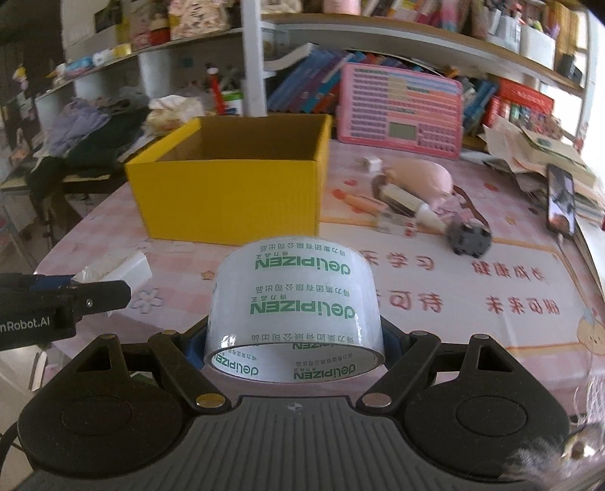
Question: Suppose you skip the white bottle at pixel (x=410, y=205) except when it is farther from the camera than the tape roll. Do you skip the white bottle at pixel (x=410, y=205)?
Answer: no

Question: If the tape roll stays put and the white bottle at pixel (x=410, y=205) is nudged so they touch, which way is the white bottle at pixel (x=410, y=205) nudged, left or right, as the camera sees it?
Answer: left

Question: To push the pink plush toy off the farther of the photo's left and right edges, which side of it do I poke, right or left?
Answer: right

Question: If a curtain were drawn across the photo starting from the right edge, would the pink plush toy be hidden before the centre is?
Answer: yes

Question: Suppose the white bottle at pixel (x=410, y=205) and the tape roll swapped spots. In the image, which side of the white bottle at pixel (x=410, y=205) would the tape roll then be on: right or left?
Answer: right

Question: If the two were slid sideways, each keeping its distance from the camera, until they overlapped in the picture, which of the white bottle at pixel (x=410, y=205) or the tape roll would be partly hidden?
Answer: the white bottle

